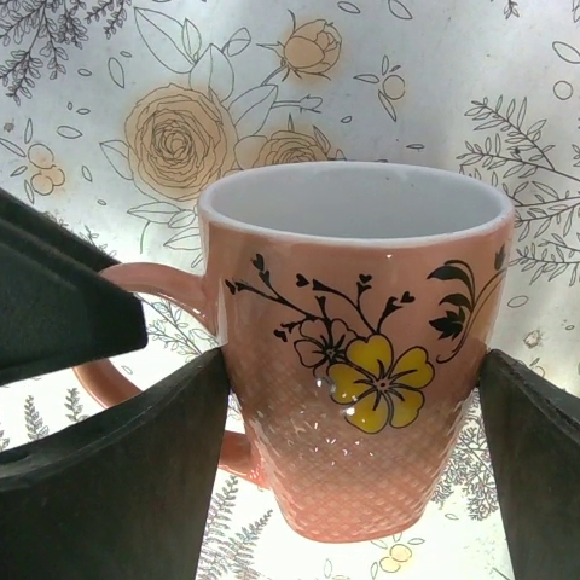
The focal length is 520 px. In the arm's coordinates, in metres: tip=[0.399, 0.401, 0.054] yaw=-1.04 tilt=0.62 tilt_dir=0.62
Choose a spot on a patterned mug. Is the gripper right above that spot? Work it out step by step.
Patterned mug: pixel (346, 295)
Where the gripper would land: (353, 360)
Gap right in the image ≈ 0.002 m
Gap up in the image ≈ 0.029 m
Image right, in the arm's axes = (cos(yaw), sin(yaw)) = (cos(-1.04), sin(-1.04)) = (0.506, -0.862)
Image up, in the arm's axes = (-sin(yaw), cos(yaw)) = (0.862, 0.506)
Move = gap right × image right + gap up × image up = 0.002 × (0.506, -0.862) + 0.029 × (0.862, 0.506) = (0.026, 0.013) m
Goal = tip + move = (0.399, 0.401) + (0.026, 0.013) = (0.425, 0.414) m
Length of the move = √(0.026² + 0.013²) = 0.029 m
Lined up (within 0.02 m)? 0.029 ≥ 0.02, so no
